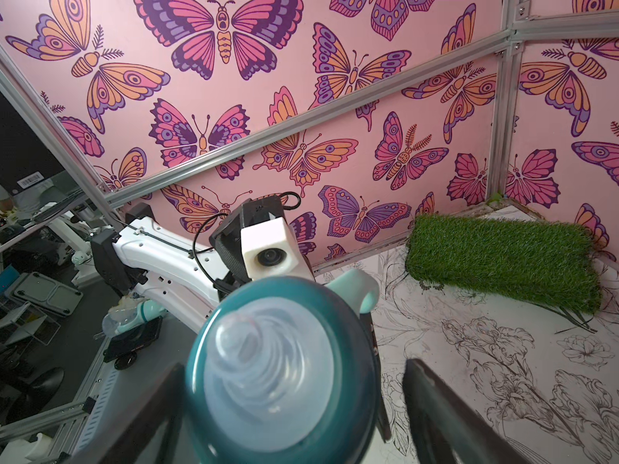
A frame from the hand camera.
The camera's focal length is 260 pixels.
Q: What's the range from the camera to the spot at pixel (115, 288)? Answer in cm. Use a full sentence.
A: Seen from the camera, the spot at pixel (115, 288) lies at a depth of 44.1 cm.
Q: depth from camera for the spot at pixel (250, 42)
Answer in cm. Tell me briefly.
A: The spot at pixel (250, 42) sits 53.0 cm from the camera.
Q: Can you tell me whether the spot at pixel (464, 138) or the spot at pixel (354, 92) is closer to the camera? Use a full sentence.
A: When the spot at pixel (464, 138) and the spot at pixel (354, 92) are compared by distance to the camera, the closer is the spot at pixel (354, 92).
Q: How far does the camera sit from the spot at pixel (567, 54)? Answer in cm. Use a full sentence.
A: The spot at pixel (567, 54) is at a depth of 52.8 cm.
Q: Depth to the spot at pixel (168, 243), please. Answer in cm. Tell me briefly.
A: The depth of the spot at pixel (168, 243) is 34.8 cm.
Q: Distance of the spot at pixel (380, 151) from the lens? Answer in cm. Use a full sentence.
A: From where the picture was taken, the spot at pixel (380, 151) is about 70.3 cm away.
